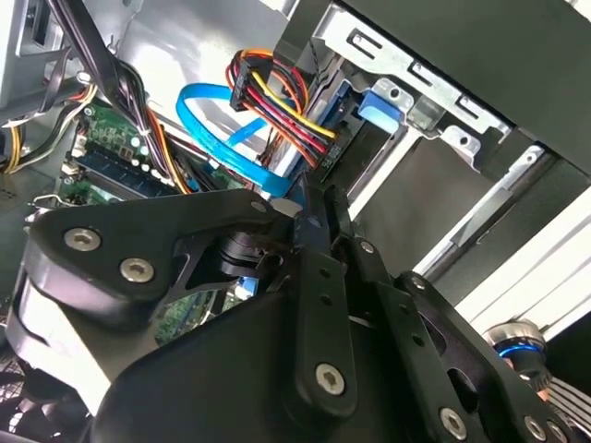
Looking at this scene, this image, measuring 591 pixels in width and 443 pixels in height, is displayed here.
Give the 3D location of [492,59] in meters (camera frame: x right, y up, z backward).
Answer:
(0.067, 0.054, -0.122)

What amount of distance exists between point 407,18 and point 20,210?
330mm

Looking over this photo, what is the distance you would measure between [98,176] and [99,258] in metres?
0.266

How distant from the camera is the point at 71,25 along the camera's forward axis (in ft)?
0.551

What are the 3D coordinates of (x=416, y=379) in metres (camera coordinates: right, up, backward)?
(0.025, -0.033, -0.075)

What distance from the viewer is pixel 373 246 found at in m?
0.133

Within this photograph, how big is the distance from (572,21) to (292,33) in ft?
0.296

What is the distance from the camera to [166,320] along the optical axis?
16.17 inches

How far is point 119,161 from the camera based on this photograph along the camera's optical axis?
31.2cm

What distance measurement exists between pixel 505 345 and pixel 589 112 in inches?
13.49

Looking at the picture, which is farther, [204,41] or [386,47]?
[204,41]

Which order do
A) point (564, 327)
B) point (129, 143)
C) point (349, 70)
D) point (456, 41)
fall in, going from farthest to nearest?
point (564, 327) > point (129, 143) > point (349, 70) > point (456, 41)

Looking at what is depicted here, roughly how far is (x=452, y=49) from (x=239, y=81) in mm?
84

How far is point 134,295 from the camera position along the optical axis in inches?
2.67

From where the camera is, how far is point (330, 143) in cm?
15.4

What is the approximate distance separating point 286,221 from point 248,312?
0.144 ft

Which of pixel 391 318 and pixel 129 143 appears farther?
pixel 129 143

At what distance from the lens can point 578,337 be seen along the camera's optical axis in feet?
1.906

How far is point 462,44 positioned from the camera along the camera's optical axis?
0.396 ft

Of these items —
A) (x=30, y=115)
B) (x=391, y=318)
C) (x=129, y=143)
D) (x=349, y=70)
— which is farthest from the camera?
(x=129, y=143)

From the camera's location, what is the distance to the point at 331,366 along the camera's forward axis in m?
0.068

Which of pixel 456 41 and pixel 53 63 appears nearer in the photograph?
pixel 456 41

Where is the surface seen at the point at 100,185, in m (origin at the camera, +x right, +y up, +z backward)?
(-0.170, 0.029, -0.318)
